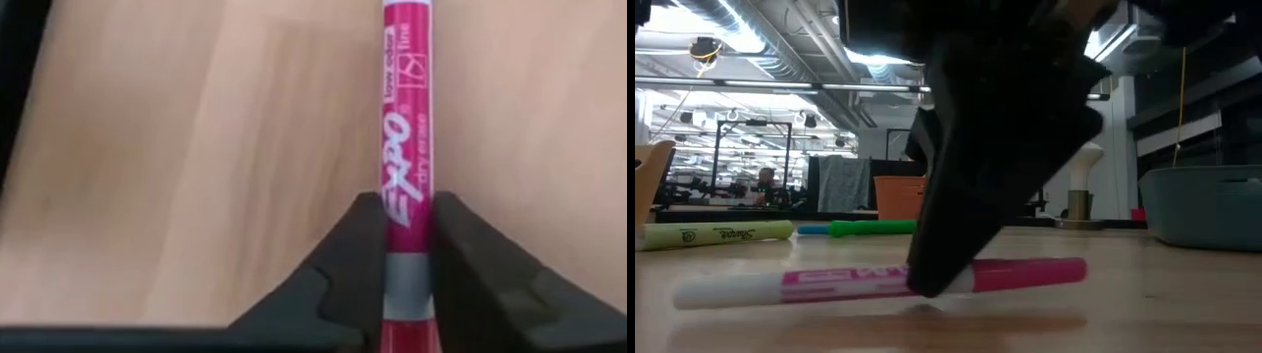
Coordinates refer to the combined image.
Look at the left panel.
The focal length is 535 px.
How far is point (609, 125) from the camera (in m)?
0.116
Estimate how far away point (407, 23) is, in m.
0.112
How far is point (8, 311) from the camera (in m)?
0.135
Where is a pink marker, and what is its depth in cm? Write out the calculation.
Position in the image: (399, 158)
Edge pixels: (382, 153), (433, 154)
Size in pixels = sqrt((433 - 382)^2 + (154 - 153)^2) = 51 px
Real size ≈ 1.0 cm
Distance = focal length * real size / size in pixels = 535 * 1.0 / 51 = 10.5 cm
